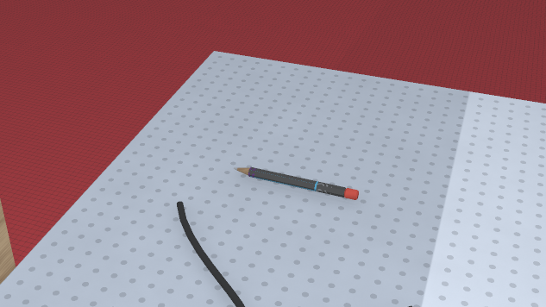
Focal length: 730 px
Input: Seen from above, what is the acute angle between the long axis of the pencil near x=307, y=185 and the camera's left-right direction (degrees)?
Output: 19°
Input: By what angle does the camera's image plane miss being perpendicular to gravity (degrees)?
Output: 56°
